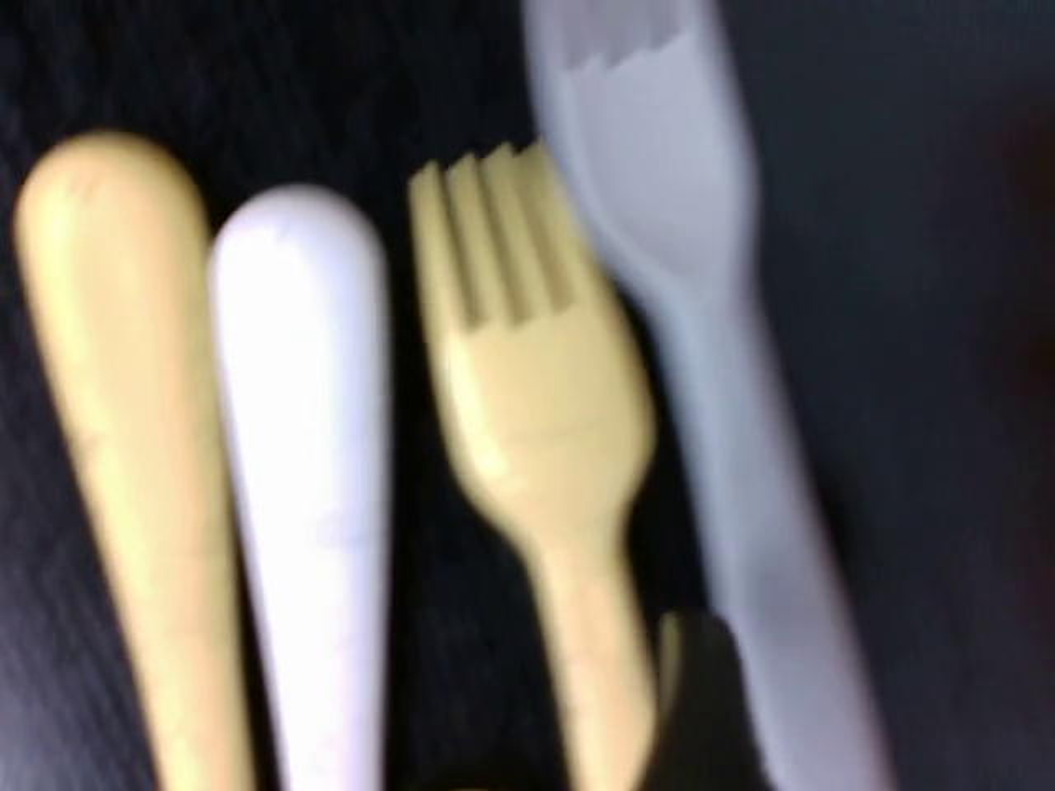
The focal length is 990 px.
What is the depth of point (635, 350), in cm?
13.4
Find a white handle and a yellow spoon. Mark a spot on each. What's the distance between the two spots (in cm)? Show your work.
White handle: at (770, 567), depth ≈ 14.6 cm
Yellow spoon: at (111, 229), depth ≈ 11.6 cm
Gap in the image plane ≈ 9.5 cm
Depth gap = 14.6 - 11.6 = 3.0 cm
Distance = sqrt(gap in the image plane^2 + depth gap^2) = sqrt(9.5^2 + 3.0^2) = 10.0 cm
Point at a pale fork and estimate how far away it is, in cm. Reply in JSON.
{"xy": [539, 386], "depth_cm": 12.6}
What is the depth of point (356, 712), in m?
0.135
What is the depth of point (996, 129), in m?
0.136
